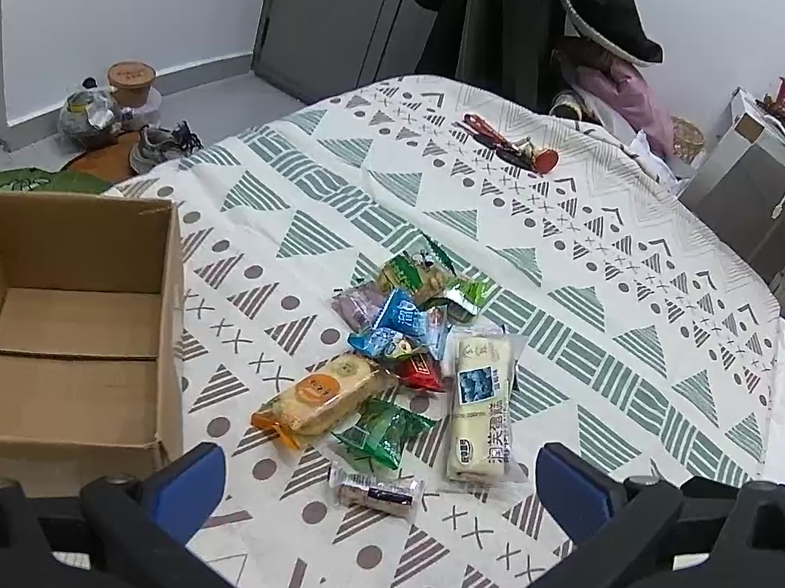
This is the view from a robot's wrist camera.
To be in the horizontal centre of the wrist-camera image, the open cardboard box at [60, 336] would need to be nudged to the right.
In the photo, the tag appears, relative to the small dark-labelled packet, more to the right.
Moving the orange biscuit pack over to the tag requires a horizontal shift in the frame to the right.
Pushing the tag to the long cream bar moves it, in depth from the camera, closer
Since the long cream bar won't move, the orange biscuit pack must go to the right in the image to meet it.
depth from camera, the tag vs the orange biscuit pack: farther
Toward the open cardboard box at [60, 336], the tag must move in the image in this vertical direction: down.
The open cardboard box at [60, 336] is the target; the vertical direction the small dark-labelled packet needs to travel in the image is up.
